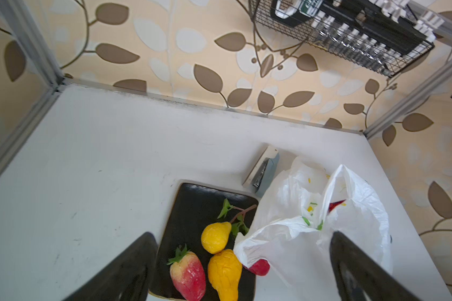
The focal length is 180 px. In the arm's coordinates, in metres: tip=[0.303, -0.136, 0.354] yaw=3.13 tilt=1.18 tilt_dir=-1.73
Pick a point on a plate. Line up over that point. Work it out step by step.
Plate: at (193, 202)
Where the gripper would land: (187, 283)
Offset right in the picture ≈ -0.011 m (measured in the arm's xy plane; from this camera angle, the point appears right of the landing spot)
Offset up in the picture ≈ 0.142 m
Picture right, in the arm's axes = (cos(yaw), sin(yaw)) = (cos(3.13), sin(3.13)) = (-1.000, 0.012)
Picture up, in the arm's axes = (-sin(yaw), cos(yaw)) = (-0.012, -1.000)
Move = offset right × picture right + offset up × picture up = -0.011 × (-1.000, 0.012) + 0.142 × (-0.012, -1.000) = (0.009, -0.142) m
Goal = tip + move = (0.303, -0.136) + (0.009, -0.142) = (0.312, -0.278) m
Length of the move = √(0.009² + (-0.142)²) = 0.142 m
Lined up before the move (within 0.02 m)? 0.142 ≥ 0.02, so no
